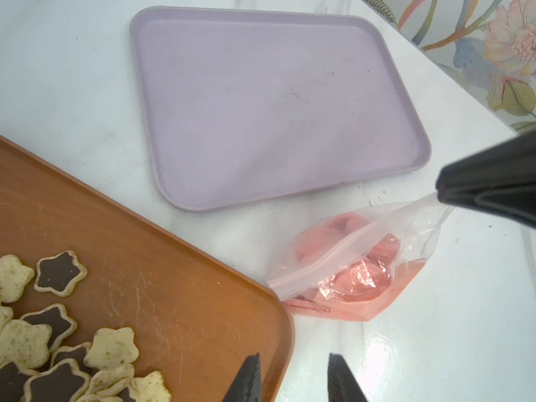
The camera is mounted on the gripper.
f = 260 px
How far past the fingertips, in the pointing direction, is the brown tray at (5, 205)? Roughly 11.7 cm
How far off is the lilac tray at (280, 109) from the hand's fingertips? Roughly 25.6 cm
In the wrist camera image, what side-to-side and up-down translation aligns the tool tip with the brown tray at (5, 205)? 21.6 cm left and 1.1 cm up
